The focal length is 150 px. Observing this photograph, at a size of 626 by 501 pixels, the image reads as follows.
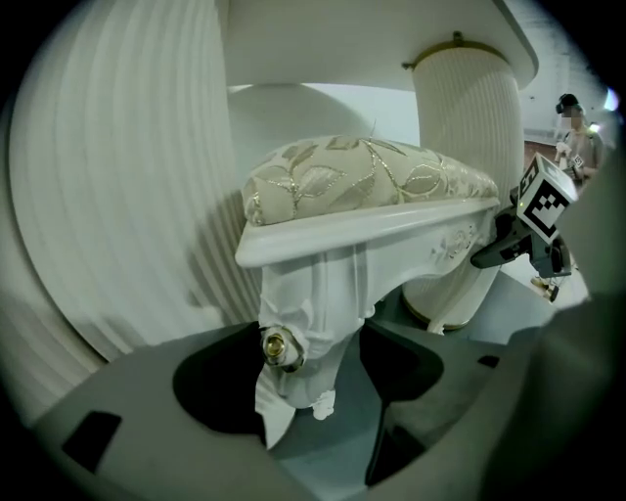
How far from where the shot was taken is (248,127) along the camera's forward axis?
342 mm

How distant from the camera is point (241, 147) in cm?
36.1

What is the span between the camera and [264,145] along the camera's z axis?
0.38 metres

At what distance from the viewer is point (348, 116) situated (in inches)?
15.95

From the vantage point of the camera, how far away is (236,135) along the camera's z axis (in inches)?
13.40

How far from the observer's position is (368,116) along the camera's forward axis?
0.42m

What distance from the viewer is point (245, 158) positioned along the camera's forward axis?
0.38m
